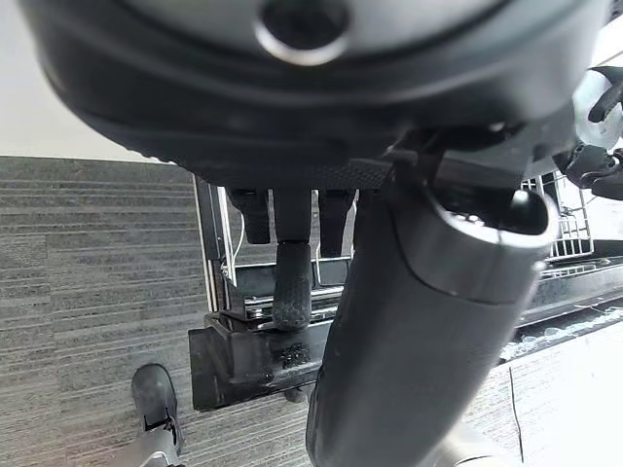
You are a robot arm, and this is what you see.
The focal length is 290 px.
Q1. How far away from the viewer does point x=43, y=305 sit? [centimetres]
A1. 52.3

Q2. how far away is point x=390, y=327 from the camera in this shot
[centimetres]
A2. 6.2

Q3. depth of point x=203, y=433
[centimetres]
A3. 59.2

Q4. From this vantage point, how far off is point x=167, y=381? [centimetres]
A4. 57.5

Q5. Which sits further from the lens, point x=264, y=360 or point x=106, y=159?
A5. point x=106, y=159

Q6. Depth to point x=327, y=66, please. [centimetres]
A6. 4.5

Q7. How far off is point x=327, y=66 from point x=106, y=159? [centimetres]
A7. 71.7

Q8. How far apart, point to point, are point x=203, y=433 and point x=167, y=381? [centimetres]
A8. 12.9

